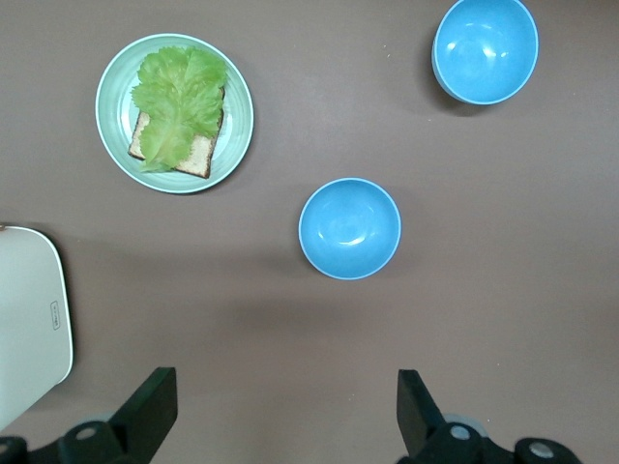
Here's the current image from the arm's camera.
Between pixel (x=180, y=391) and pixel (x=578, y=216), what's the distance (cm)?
Somewhere around 66.1 cm.
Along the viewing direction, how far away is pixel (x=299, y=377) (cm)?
The depth is 57.5 cm.
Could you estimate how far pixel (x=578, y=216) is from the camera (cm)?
Depth: 56.2 cm.
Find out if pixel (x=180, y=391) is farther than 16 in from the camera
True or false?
True
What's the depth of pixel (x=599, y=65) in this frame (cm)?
It's 53.0 cm away.
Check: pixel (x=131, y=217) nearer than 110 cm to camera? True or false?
True
